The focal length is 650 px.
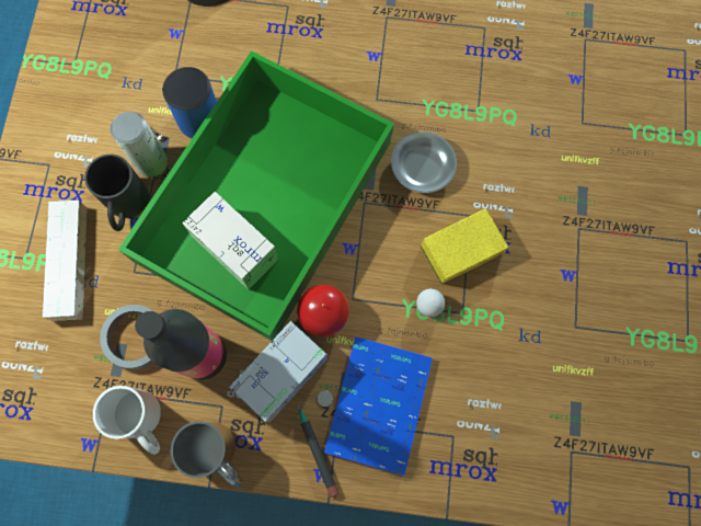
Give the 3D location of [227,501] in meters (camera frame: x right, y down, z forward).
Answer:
(-0.290, 0.561, 1.513)

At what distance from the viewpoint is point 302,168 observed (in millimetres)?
1062

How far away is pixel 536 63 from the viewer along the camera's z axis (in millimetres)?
1126

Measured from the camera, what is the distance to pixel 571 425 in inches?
38.41

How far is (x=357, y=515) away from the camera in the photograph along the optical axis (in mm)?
1515

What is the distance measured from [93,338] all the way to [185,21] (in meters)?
0.568

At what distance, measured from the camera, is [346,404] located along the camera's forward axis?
0.961 metres

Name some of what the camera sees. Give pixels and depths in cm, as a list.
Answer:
- ball (431,302): 97.2 cm
- can (188,98): 97.0 cm
- box (278,372): 90.9 cm

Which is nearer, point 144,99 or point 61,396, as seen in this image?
point 61,396

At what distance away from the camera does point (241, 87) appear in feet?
3.441

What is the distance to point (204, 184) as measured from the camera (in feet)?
3.443

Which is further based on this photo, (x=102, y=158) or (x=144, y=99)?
(x=144, y=99)

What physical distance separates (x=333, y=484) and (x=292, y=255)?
35.0 centimetres

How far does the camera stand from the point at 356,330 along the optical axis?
1.001m

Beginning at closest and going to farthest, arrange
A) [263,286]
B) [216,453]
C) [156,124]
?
[216,453], [263,286], [156,124]

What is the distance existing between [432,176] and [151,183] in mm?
460

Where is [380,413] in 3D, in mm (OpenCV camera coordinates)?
(44, 223, 960)

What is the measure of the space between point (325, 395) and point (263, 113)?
1.564ft
